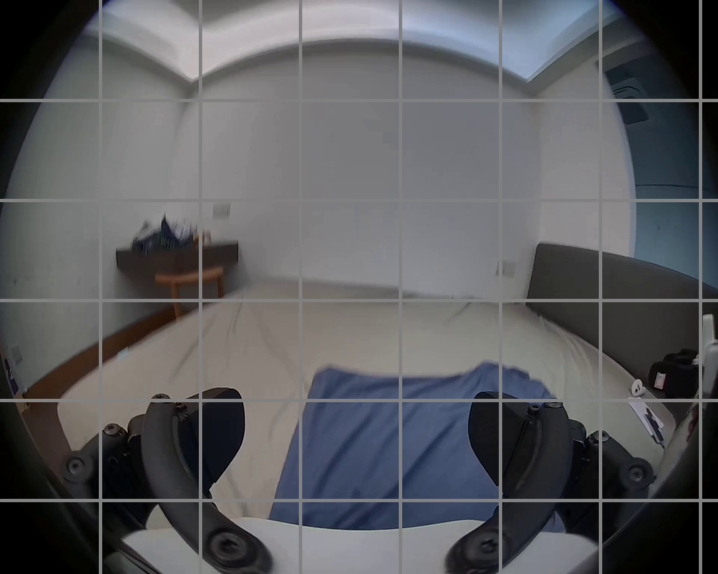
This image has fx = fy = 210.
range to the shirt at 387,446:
0.33 m
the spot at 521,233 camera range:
1.27 m
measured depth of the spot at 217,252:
1.22 m
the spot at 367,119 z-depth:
1.16 m
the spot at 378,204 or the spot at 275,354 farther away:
the spot at 378,204
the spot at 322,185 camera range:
1.29 m
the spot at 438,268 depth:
1.38 m
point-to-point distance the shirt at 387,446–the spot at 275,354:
0.43 m
